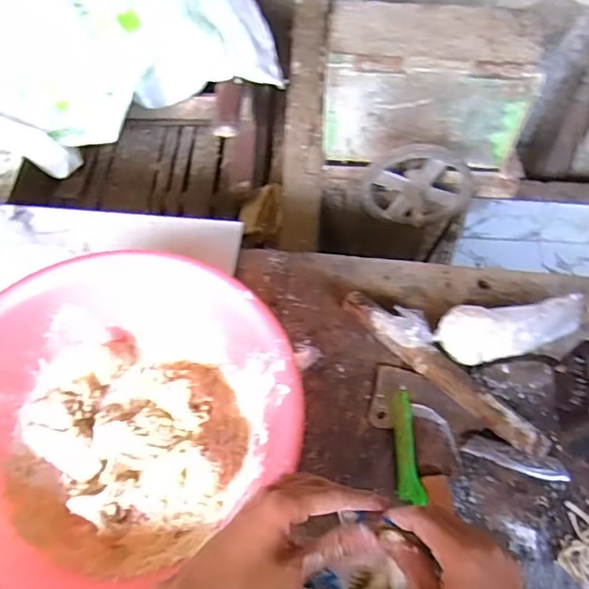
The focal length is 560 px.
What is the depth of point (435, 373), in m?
0.685
